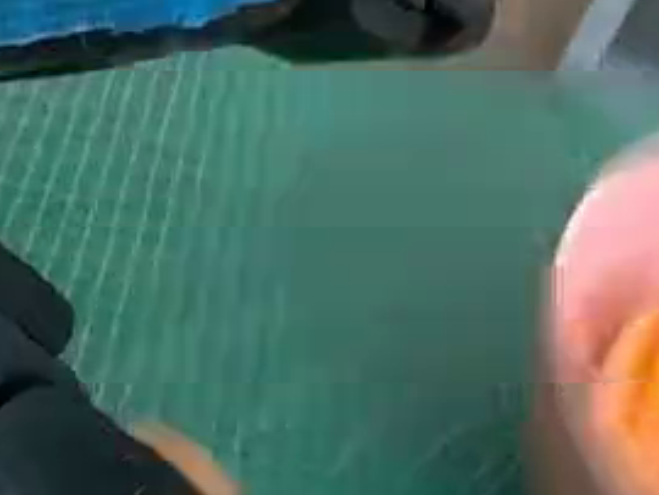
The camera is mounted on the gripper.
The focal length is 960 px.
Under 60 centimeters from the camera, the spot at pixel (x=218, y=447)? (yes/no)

Yes

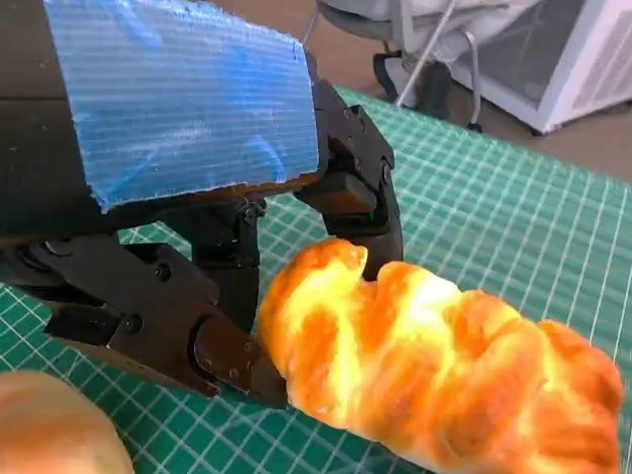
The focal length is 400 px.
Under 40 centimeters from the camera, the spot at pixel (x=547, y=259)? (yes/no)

Yes

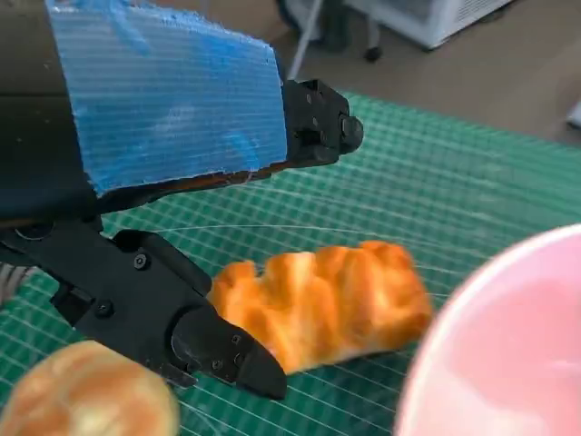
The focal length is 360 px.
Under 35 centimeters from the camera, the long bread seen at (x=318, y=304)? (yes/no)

Yes

